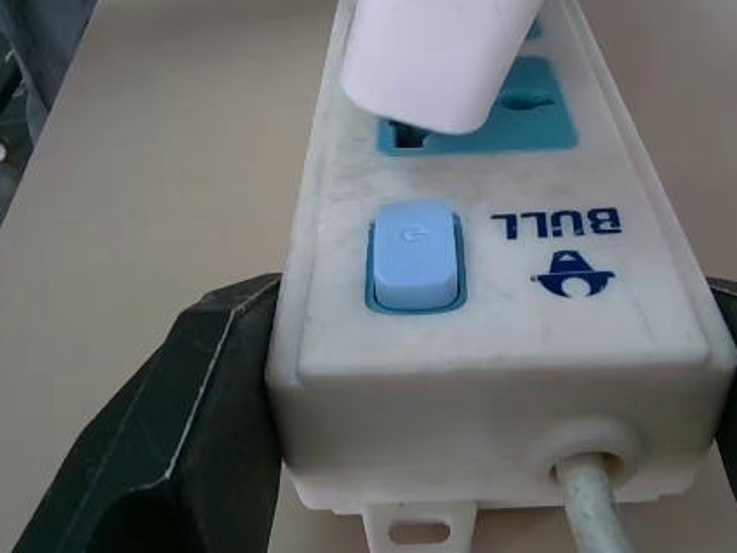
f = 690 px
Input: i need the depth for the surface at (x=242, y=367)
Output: Close to 7.8 cm.
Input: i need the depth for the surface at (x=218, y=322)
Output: Close to 8.1 cm.
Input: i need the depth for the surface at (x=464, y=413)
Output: Close to 8.3 cm.
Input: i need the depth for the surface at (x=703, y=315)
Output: Close to 7.9 cm.
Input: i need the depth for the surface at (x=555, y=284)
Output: Close to 8.6 cm.
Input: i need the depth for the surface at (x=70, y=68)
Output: Close to 24.6 cm.
